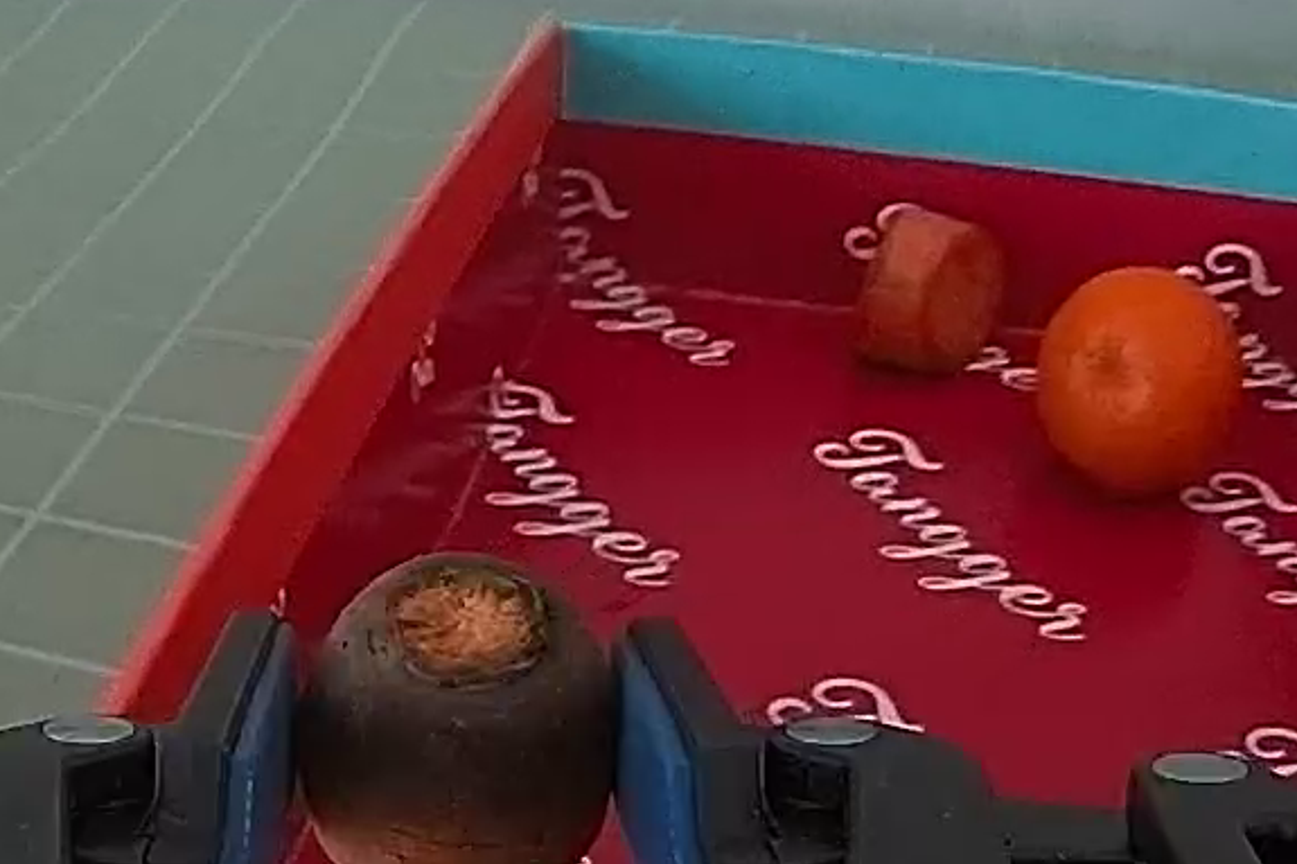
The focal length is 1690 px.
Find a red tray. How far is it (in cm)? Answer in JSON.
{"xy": [589, 368], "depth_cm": 32.5}
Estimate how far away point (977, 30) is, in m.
0.508
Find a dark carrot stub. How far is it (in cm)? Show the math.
Pixel: (939, 276)
Endpoints: (911, 368), (952, 218)
Apparent size = √((952 − 911)² + (368 − 218)²) = 156 px
Physical size ≈ 2.9 cm
Distance = focal length × physical size ÷ apparent size = 1690 × 2.9 ÷ 156 = 31.4 cm
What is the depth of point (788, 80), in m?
0.327
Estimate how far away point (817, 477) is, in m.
0.292
